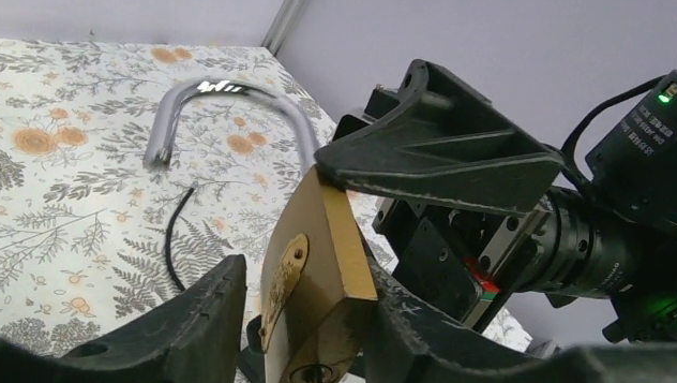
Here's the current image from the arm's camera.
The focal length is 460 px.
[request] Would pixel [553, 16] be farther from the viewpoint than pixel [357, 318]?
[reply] Yes.
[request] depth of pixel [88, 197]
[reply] 45.7 cm.
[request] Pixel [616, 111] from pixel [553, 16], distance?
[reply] 15.2 cm.
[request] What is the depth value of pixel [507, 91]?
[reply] 70.5 cm.
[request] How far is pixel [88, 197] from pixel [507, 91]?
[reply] 58.5 cm.
